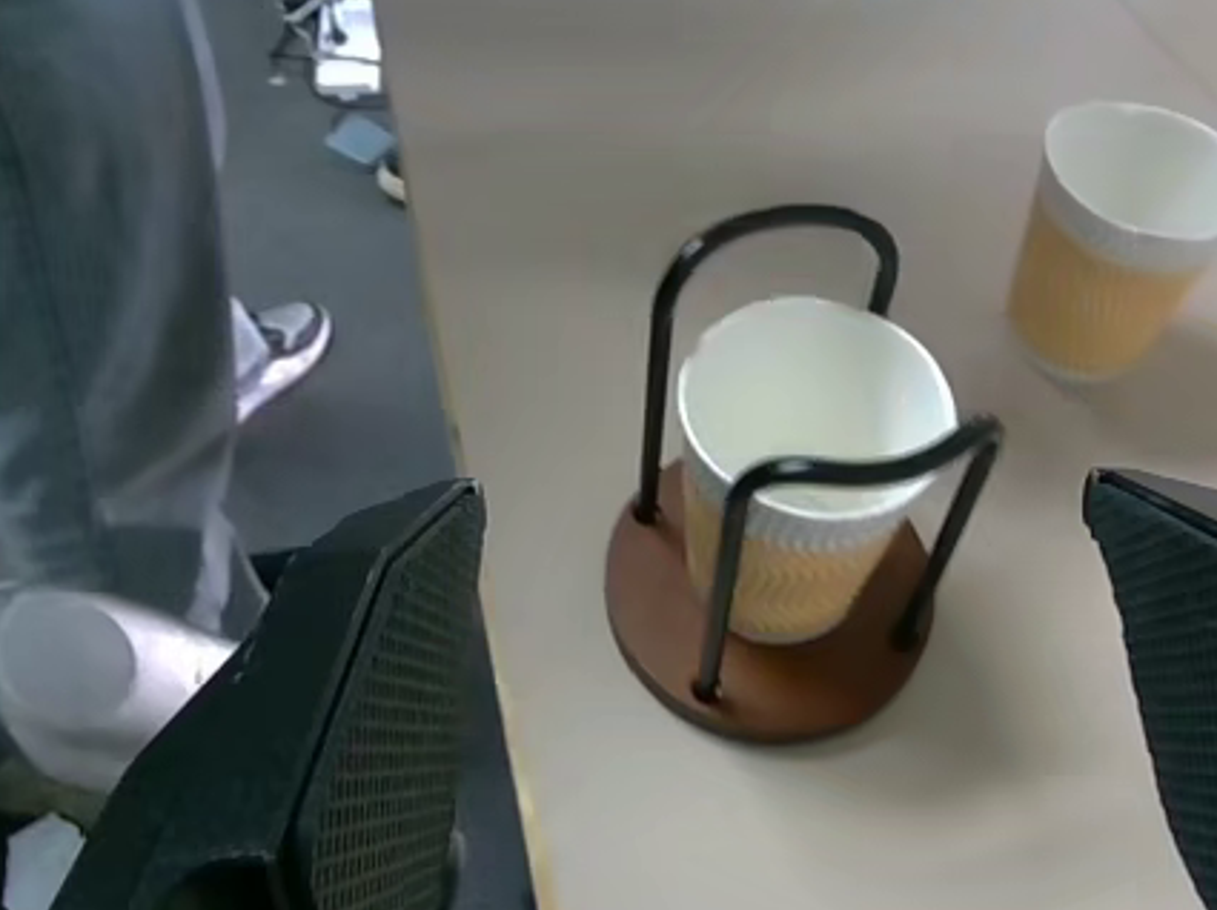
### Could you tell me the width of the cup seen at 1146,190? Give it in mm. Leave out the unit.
58

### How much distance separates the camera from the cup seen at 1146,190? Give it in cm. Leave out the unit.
39.9

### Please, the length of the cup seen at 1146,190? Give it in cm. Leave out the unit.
9.8

